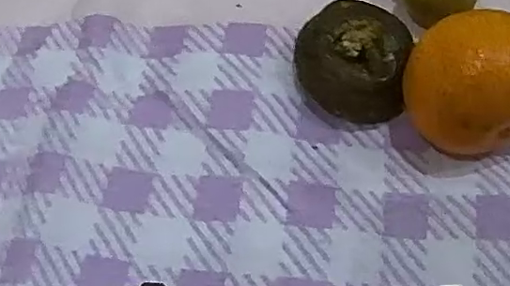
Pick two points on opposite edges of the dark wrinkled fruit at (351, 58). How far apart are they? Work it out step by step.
True size ≈ 3.6 cm
Opposite edges: (342, 121), (360, 1)
Apparent size = √((360 - 342)² + (121 - 1)²) = 121 px
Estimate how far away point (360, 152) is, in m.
0.163
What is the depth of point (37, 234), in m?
0.150
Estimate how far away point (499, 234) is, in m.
0.151
